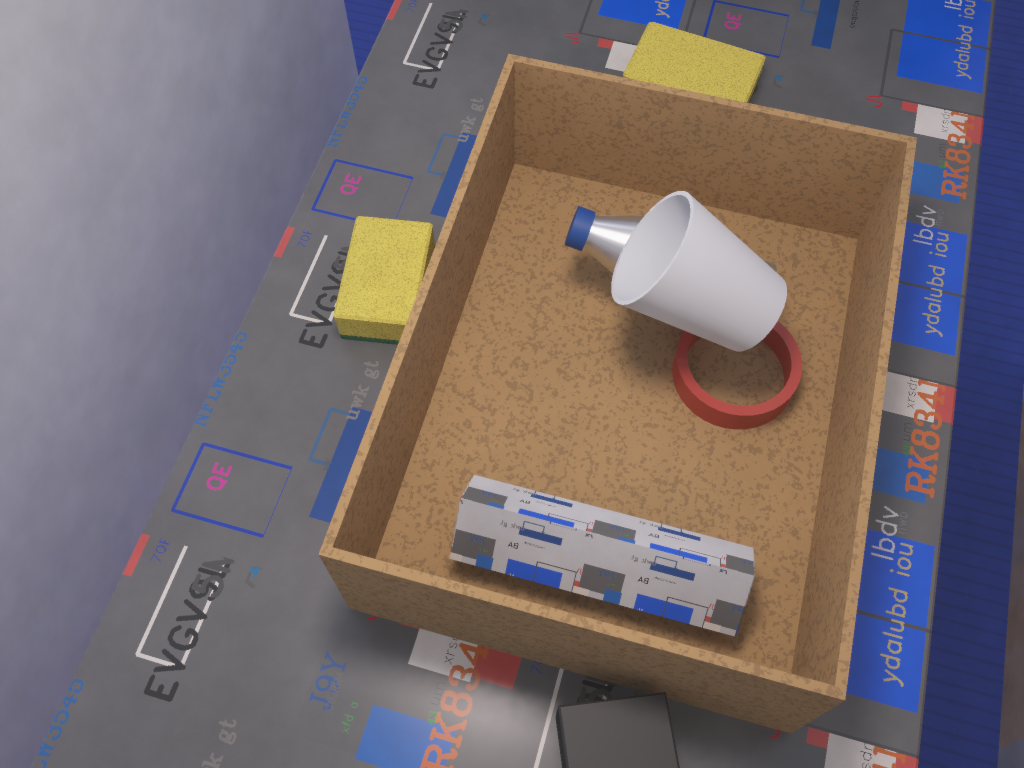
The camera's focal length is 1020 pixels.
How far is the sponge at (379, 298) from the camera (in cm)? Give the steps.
Real size ≈ 9.9 cm
Edge pixels: (369, 341), (398, 220)
Apparent size = √((398 − 369)² + (341 − 220)²) = 124 px
Distance = focal length × real size / apparent size = 1020 × 9.9 / 124 = 81.4 cm
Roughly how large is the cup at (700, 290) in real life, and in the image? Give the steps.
Real size ≈ 11.5 cm
Edge pixels: (633, 230), (758, 342)
Apparent size = √((758 − 633)² + (342 − 230)²) = 168 px
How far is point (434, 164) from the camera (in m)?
0.860
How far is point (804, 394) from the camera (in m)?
0.756
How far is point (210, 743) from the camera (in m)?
0.648
